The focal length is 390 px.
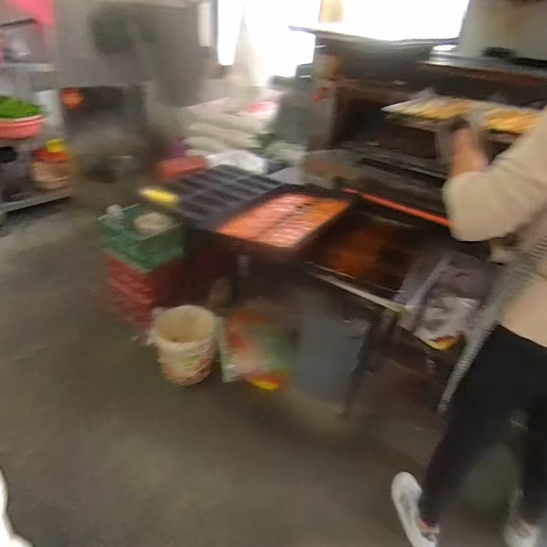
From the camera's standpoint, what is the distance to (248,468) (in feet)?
4.92

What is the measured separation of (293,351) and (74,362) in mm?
964

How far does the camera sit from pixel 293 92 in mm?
2589

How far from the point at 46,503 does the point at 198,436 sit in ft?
1.89

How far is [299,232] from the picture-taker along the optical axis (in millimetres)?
1459

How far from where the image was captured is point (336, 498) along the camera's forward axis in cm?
138.3

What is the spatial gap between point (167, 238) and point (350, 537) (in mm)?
1501

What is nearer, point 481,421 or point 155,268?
point 481,421

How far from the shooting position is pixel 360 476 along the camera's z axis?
144.2 centimetres

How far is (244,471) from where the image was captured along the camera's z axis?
1.48 meters

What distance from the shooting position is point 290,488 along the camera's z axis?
1416mm

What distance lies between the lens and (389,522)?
1361mm

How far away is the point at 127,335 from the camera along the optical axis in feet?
7.04

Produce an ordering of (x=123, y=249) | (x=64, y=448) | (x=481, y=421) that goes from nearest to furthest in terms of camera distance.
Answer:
(x=481, y=421)
(x=64, y=448)
(x=123, y=249)

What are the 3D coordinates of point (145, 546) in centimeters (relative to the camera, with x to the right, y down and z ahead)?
(-40.7, 86.9, 124.2)

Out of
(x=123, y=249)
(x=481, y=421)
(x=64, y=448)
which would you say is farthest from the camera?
(x=123, y=249)

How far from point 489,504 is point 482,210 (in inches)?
44.28

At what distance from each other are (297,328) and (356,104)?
107.9 cm

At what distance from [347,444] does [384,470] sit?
15.8 centimetres

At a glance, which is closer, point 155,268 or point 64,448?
point 64,448

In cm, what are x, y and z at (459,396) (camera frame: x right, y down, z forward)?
(62.5, 41.2, 132.2)

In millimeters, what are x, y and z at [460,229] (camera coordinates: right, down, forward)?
(370, -88, 781)
